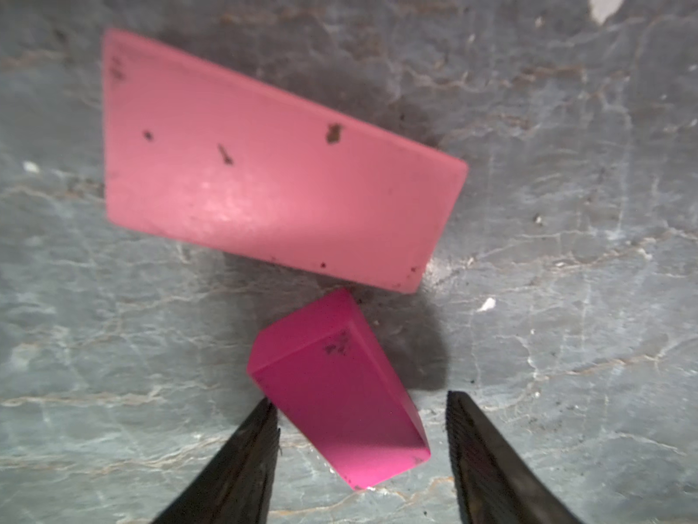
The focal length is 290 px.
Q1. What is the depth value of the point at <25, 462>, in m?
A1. 0.097 meters

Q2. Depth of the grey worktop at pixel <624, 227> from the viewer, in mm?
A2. 81 millimeters

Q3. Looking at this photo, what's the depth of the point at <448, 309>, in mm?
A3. 88 millimeters

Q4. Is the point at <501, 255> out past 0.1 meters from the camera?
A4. no

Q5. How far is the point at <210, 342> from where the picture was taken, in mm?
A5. 83 millimeters

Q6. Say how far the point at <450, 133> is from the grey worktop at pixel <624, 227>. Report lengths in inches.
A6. 2.5 inches

